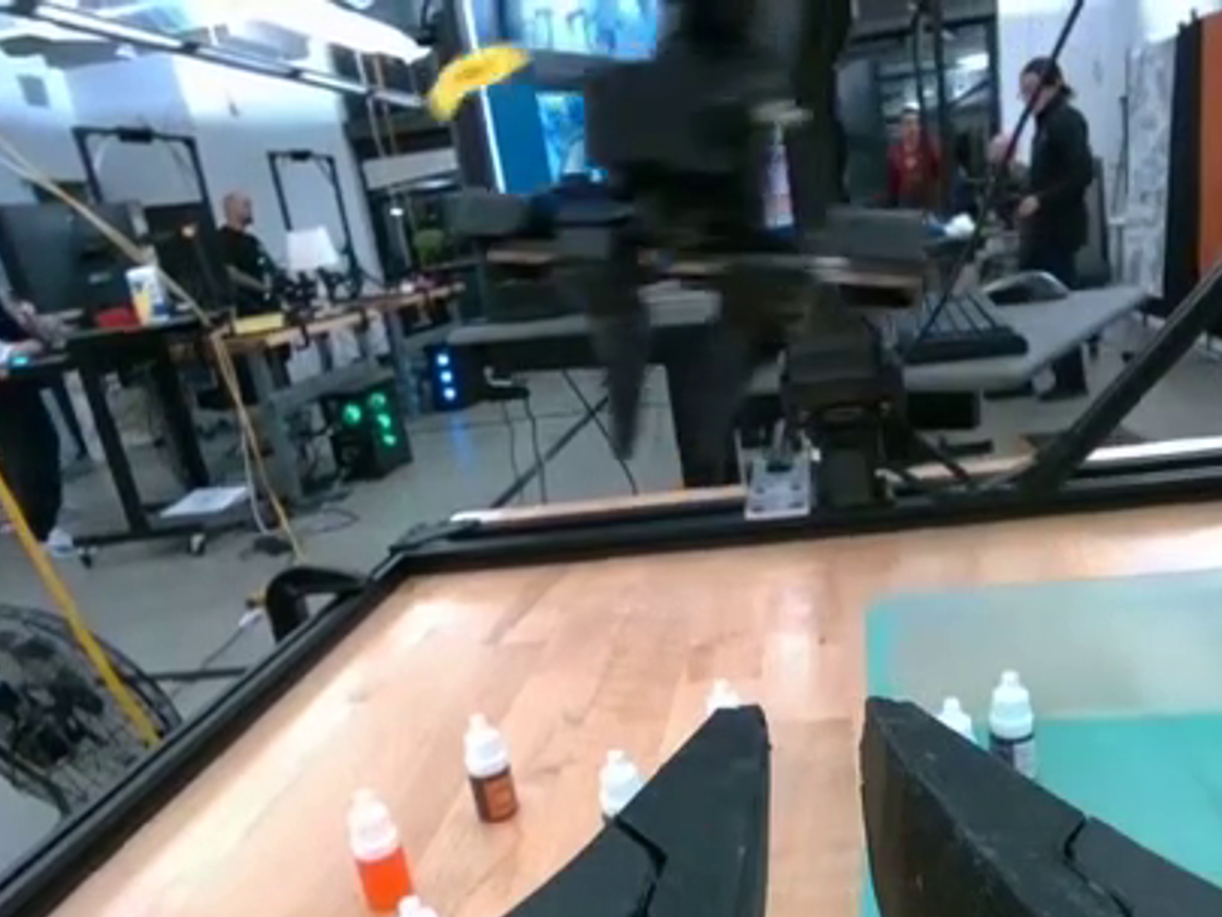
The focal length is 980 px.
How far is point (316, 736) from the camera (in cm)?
54.7
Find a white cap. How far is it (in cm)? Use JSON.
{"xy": [1011, 712], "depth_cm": 40.4}
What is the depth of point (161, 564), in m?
3.862
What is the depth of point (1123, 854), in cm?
6.7
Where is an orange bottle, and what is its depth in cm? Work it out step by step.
Location: (373, 827)
Edge pixels: (363, 790), (392, 908)
Span in the image = √((392 - 363)² + (908 - 790)²) = 122 px
Actual span ≈ 4.8 cm
Depth = focal length · actual span / span in the image = 980 · 4.8 / 122 = 38.6 cm
